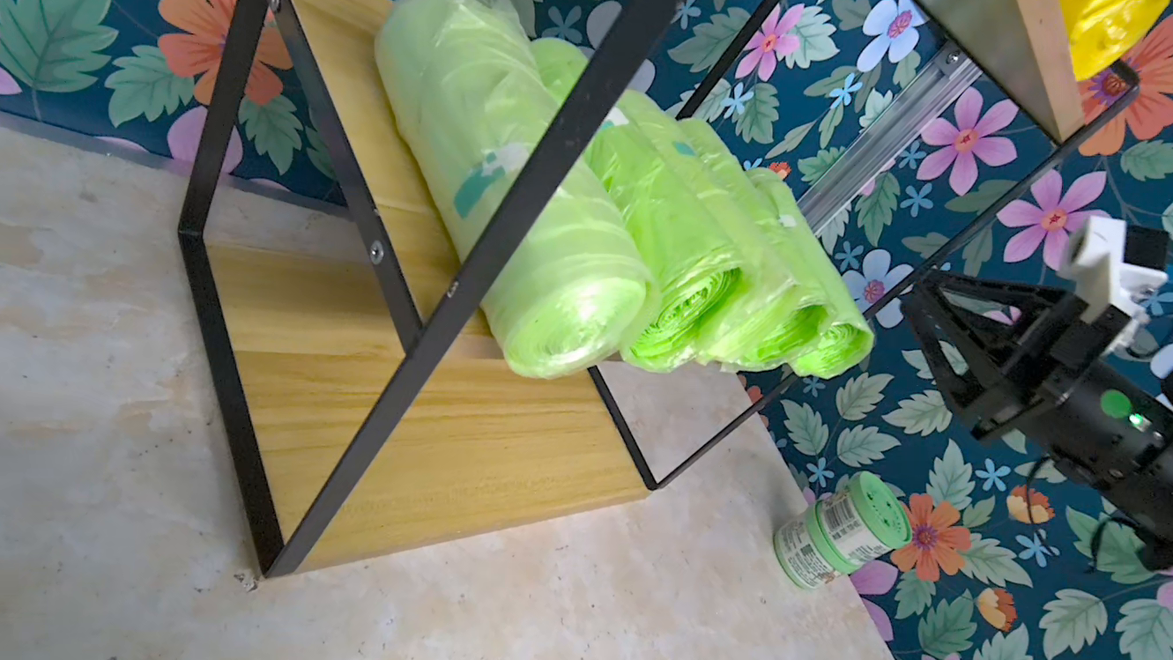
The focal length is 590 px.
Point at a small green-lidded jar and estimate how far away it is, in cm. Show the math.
Pixel: (843, 528)
Opposite edges: (829, 543), (896, 498)
Size in pixels = sqrt((896 - 829)**2 + (543 - 498)**2) = 81 px
Actual size ~ 7.8 cm
Distance from the camera = focal length * actual size / size in pixels = 590 * 7.8 / 81 = 56.8 cm
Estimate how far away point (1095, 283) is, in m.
0.334
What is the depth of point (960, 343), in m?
0.325
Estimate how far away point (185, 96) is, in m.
0.379
